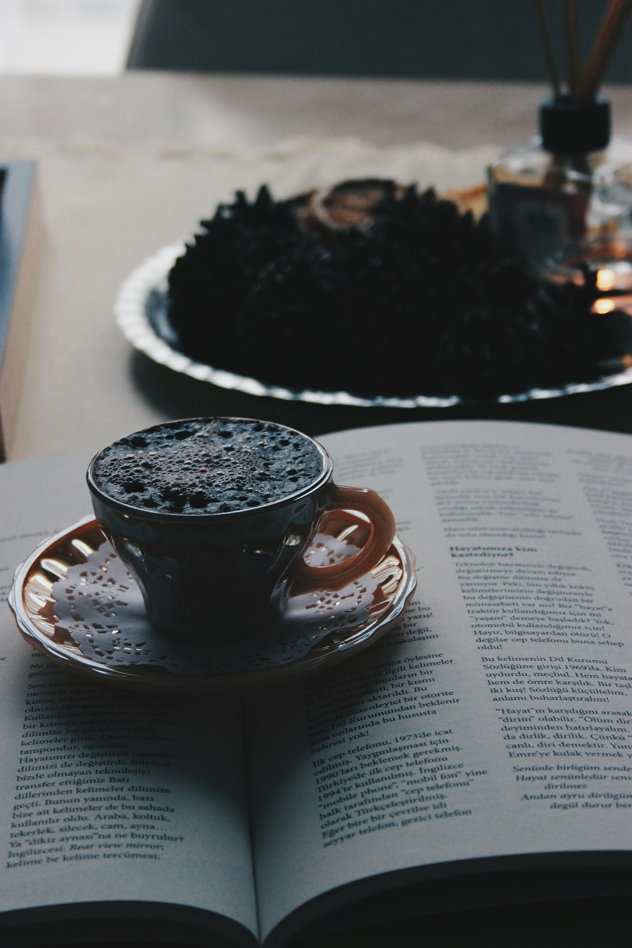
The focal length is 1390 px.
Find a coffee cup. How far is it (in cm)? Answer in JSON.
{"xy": [229, 520], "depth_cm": 35.5}
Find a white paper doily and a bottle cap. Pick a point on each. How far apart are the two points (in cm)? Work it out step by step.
White paper doily: pixel (139, 643), depth ~ 37.7 cm
Bottle cap: pixel (574, 125), depth ~ 62.1 cm
Offset across the image ~ 26.0 cm
Depth offset = 62.1 - 37.7 = 24.4 cm
Distance = sqrt(offset across the image**2 + depth offset**2) = sqrt(26.0**2 + 24.4**2) = 35.7 cm
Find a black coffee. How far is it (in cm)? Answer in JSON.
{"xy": [207, 465], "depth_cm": 37.8}
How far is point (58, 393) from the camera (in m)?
0.590
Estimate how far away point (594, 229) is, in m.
0.634
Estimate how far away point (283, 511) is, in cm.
36.1
